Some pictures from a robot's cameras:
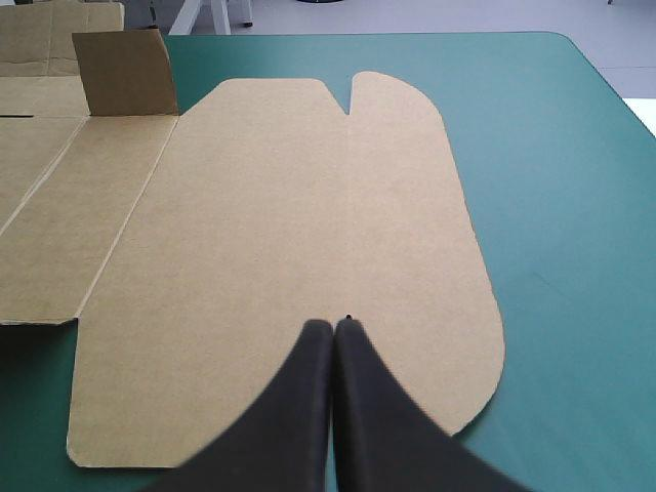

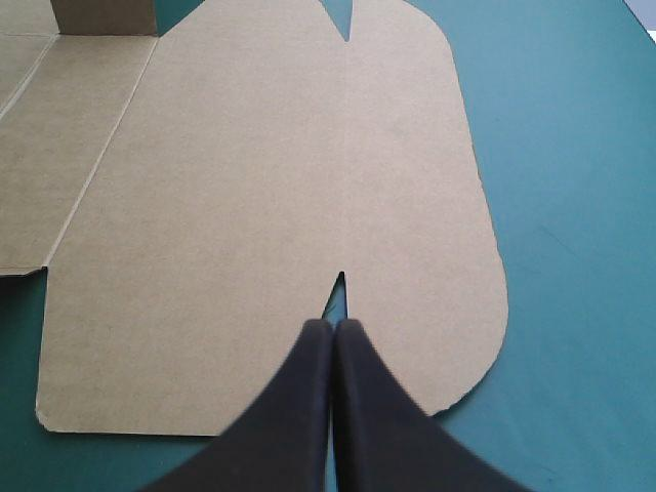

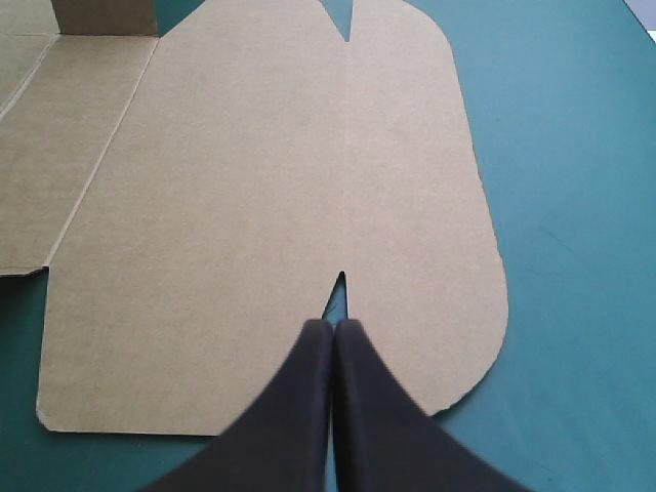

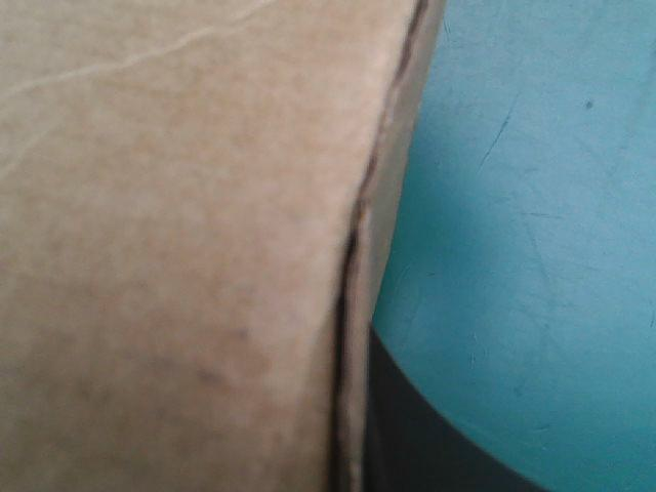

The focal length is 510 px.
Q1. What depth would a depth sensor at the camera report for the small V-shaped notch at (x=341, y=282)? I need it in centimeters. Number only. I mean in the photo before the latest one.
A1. 31

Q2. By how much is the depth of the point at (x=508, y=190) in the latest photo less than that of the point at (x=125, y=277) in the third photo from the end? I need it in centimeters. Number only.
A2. 6

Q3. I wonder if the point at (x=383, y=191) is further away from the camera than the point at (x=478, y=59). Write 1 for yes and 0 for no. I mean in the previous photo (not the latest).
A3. 0

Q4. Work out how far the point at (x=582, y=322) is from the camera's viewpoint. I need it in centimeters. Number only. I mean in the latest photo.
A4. 25

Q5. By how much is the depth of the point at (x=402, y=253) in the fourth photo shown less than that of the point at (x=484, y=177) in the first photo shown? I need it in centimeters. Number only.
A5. 20

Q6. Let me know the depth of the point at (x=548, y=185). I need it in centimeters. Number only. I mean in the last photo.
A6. 24

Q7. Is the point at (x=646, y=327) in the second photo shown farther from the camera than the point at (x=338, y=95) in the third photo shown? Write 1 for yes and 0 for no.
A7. 0

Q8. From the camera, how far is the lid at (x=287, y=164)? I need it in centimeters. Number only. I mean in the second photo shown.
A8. 38

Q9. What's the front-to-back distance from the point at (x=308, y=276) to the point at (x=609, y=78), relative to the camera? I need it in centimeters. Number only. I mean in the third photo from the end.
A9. 15

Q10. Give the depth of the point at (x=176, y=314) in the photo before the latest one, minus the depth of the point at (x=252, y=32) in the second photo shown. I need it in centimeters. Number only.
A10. -20

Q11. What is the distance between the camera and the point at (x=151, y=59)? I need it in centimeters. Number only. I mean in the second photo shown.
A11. 46

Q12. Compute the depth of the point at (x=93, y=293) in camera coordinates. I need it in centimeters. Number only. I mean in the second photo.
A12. 30

